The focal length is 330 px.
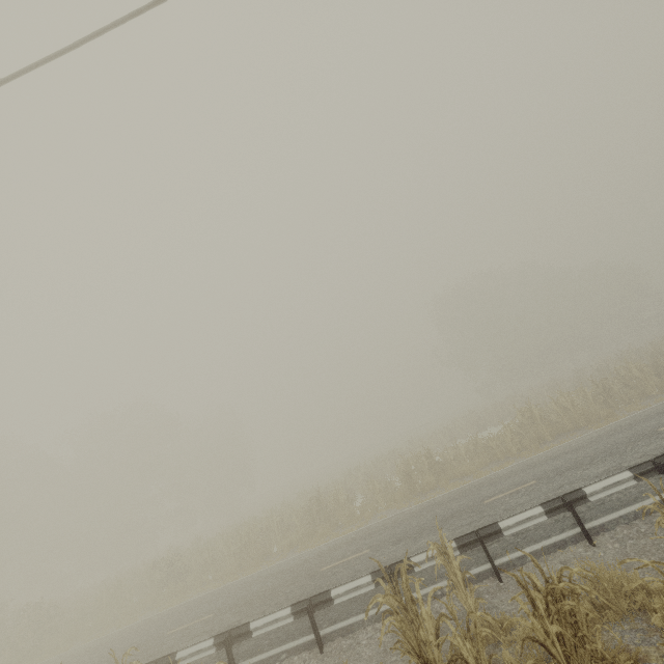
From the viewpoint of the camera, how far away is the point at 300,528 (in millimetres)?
17547

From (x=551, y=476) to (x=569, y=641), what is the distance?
775 centimetres

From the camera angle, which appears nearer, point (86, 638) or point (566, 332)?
point (86, 638)

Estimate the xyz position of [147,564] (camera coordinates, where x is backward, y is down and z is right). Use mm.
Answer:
(-21438, 15040, -11891)

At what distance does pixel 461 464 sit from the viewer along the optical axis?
17547 mm

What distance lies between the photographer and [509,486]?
1126 cm

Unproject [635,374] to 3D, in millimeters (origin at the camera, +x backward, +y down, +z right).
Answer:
(-16469, 2084, 15053)

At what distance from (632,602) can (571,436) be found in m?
12.0

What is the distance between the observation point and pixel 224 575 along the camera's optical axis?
54.4 ft

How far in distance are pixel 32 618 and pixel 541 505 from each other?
27.5 meters

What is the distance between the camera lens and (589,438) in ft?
42.1

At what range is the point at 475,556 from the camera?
309 inches

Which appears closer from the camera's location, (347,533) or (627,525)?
(627,525)

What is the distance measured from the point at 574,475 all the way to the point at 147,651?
47.3 feet

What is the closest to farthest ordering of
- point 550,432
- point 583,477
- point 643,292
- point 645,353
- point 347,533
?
point 583,477
point 347,533
point 550,432
point 645,353
point 643,292

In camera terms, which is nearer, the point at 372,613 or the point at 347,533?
the point at 372,613

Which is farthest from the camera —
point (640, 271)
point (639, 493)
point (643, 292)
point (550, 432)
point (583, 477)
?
point (640, 271)
